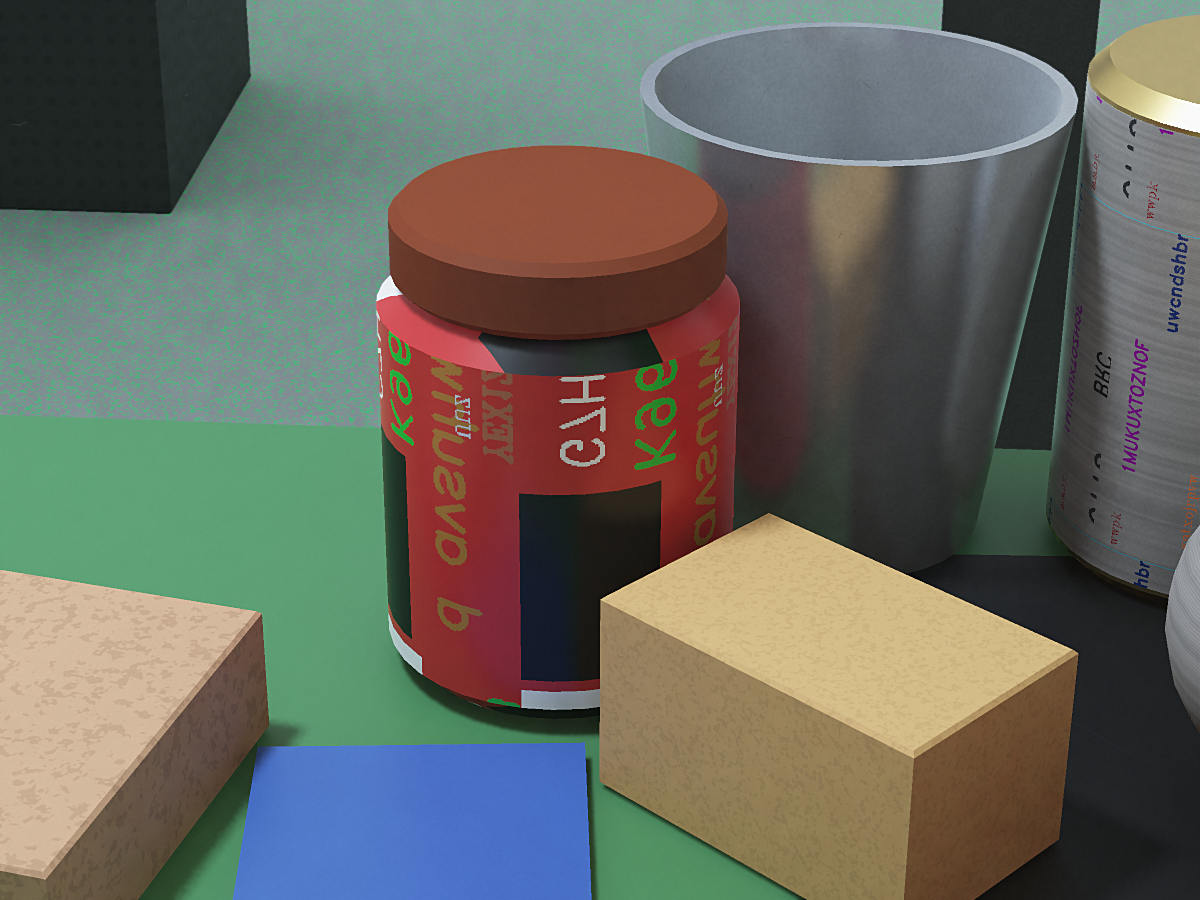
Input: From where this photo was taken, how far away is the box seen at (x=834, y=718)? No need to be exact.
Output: about 42 cm
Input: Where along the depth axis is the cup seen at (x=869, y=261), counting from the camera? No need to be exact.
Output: about 50 cm
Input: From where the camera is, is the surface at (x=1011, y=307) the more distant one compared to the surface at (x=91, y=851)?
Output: yes
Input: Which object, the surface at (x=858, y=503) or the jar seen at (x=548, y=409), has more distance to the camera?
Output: the surface at (x=858, y=503)
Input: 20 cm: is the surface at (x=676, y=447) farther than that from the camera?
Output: yes
